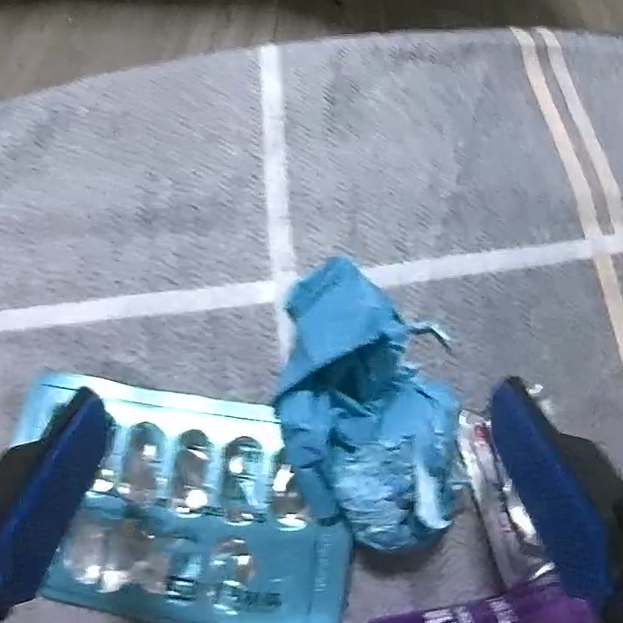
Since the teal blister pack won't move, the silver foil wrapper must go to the left in the image to meet it.
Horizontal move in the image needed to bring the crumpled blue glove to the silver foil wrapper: right.
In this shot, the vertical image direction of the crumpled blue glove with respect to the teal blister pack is up.
